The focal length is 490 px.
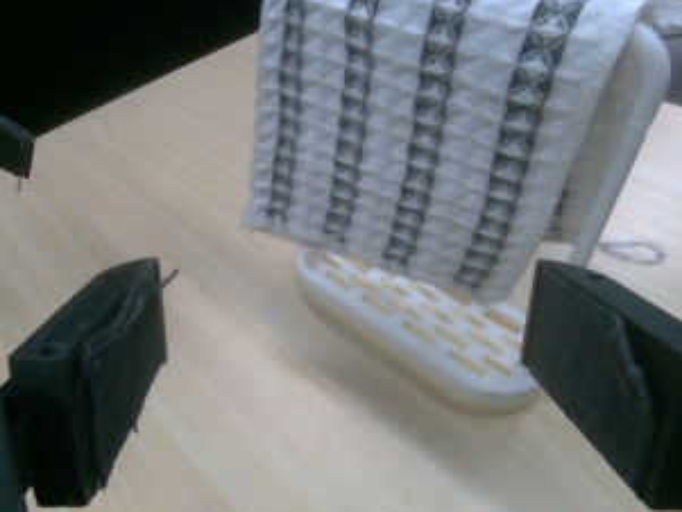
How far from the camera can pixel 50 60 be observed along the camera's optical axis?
0.997m

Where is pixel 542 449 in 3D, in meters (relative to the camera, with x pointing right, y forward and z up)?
(0.101, 0.257, -0.097)

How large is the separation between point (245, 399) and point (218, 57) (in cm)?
46.1

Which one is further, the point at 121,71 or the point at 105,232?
the point at 121,71

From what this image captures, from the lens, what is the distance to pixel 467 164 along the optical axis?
0.644 feet

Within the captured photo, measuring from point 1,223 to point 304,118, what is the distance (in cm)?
33.1

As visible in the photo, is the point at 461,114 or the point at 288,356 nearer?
the point at 461,114

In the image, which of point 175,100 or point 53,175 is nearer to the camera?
point 53,175

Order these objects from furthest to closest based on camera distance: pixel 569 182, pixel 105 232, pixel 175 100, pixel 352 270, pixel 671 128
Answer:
pixel 175 100
pixel 671 128
pixel 105 232
pixel 352 270
pixel 569 182

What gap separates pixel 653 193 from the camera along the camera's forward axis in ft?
1.253

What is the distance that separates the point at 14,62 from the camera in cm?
94.1

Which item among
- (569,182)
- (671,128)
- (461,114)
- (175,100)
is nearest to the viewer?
(461,114)

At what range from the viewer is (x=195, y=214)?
1.295 ft

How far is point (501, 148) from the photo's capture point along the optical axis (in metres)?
0.182

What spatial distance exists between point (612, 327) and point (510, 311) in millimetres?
229

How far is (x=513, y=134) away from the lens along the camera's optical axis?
178mm

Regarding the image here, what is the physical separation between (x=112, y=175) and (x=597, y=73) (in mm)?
407

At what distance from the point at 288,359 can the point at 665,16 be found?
81.81 inches

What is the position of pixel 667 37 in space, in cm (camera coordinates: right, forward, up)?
(112.9, 180.0, 76.2)

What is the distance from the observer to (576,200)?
0.218 metres

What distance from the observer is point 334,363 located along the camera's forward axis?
11.62 inches

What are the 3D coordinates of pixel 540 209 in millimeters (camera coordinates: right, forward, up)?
(74, 192, 18)

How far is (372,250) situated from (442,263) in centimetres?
3.5
